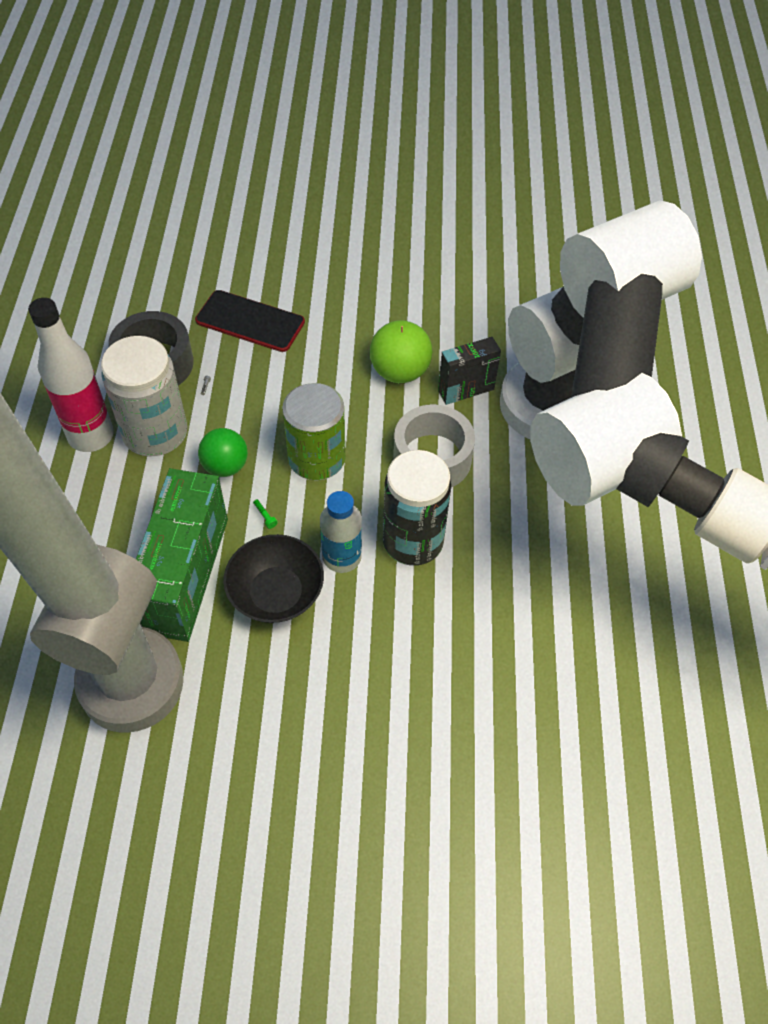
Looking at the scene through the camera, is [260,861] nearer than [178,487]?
Yes

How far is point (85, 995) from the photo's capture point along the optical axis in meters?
0.934

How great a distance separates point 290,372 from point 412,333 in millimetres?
181

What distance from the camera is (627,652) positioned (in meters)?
1.135

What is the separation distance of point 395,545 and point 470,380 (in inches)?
10.80

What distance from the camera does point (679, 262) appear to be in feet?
3.295

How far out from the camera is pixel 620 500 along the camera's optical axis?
124.9 cm

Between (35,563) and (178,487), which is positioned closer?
(35,563)

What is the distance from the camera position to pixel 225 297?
141.4cm

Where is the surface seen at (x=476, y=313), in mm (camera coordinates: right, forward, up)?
(133, 1418, 285)

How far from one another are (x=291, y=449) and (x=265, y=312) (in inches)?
11.02

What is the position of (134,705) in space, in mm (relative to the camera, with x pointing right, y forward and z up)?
(-266, 1053, -206)

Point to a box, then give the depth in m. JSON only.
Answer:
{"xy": [182, 550], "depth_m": 1.086}

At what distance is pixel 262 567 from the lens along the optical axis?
1180 millimetres

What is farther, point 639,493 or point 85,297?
point 85,297

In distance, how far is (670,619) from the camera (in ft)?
3.803

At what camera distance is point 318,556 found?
1.156m

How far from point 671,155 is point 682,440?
2.879 feet
